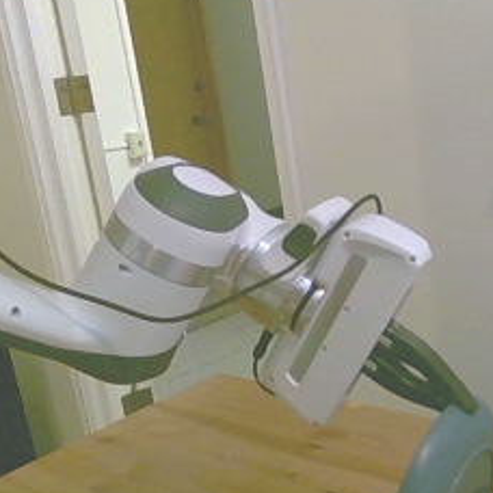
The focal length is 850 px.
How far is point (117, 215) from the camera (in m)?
0.649
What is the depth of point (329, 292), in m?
0.717
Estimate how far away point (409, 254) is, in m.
0.673
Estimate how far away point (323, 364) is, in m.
0.739
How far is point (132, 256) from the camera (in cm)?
63.8
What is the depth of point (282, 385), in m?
0.764
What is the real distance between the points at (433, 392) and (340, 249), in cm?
14.4
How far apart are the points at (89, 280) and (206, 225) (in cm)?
10.4
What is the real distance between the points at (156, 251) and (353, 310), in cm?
17.2
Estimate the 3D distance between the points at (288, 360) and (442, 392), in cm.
14.1
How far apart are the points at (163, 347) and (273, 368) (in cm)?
12.1
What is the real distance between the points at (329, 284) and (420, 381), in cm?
11.3
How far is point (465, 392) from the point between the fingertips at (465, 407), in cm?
1.3
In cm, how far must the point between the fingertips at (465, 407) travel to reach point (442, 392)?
2.6
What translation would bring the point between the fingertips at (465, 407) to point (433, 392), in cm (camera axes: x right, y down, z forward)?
-2.7, -1.3, 0.0
